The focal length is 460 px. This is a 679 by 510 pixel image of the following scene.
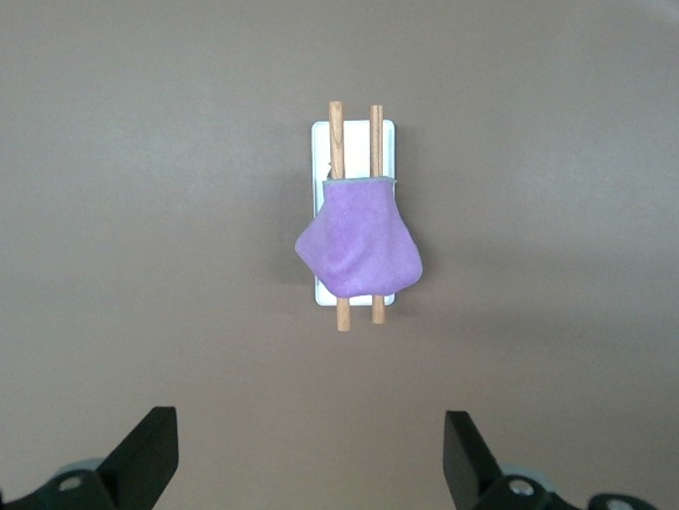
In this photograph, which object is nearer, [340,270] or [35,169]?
[340,270]

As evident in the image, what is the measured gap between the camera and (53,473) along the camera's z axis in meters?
0.661

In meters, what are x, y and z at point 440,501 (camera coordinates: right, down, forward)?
(0.148, 0.360, 0.651)

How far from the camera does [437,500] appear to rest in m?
0.650

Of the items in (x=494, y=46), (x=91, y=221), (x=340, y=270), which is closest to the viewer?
(x=340, y=270)

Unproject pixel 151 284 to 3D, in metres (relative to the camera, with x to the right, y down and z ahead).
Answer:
(-0.259, 0.041, 0.625)

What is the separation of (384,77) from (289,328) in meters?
0.355

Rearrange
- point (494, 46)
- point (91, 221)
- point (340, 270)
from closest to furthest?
point (340, 270) → point (494, 46) → point (91, 221)

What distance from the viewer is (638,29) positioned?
0.569 m

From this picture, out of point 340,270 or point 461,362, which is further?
point 461,362

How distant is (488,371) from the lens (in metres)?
0.626

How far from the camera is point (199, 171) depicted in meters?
0.605

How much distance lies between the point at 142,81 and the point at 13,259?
0.305 metres

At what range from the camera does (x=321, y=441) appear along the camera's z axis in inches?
25.40

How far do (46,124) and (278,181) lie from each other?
0.317 m

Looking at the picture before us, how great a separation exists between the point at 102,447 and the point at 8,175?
404 millimetres

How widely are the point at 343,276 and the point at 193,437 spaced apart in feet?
1.196

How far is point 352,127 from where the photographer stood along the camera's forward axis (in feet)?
1.931

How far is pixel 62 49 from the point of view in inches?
23.27

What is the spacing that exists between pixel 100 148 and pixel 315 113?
0.955ft

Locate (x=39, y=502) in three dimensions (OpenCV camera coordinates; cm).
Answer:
(-6.9, 5.7, 10.3)

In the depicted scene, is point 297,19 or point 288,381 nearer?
point 297,19

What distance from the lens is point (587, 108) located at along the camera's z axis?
0.582 metres
